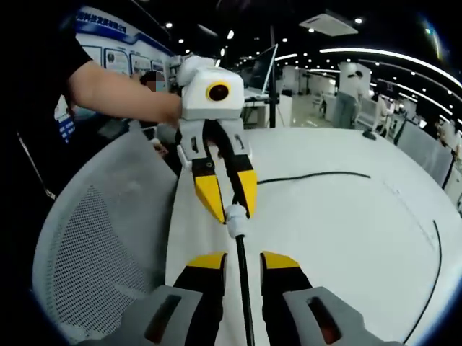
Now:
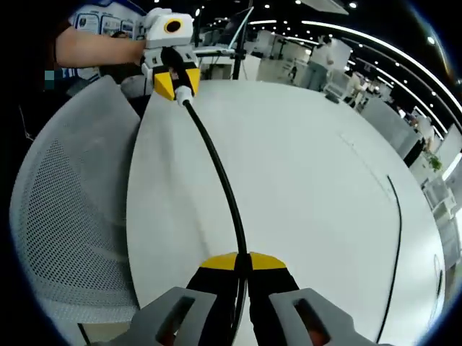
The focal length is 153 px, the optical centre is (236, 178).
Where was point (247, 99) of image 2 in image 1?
[290, 153]
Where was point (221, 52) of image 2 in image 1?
[256, 99]
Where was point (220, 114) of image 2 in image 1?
[264, 176]
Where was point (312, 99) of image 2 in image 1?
[351, 141]
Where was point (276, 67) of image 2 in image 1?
[306, 103]
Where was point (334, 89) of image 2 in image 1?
[365, 119]
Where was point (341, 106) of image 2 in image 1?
[380, 143]
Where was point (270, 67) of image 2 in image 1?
[300, 104]
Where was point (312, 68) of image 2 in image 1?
[342, 101]
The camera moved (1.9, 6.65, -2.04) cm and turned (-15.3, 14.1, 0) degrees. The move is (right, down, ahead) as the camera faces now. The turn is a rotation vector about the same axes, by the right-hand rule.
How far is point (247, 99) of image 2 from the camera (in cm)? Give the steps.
Match in image 1: (290, 153)
Lens distortion: too large to triangulate
Estimated depth ≈ 45.9 cm
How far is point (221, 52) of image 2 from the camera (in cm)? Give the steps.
Match in image 1: (256, 99)
Lens distortion: too large to triangulate
Estimated depth ≈ 49.0 cm
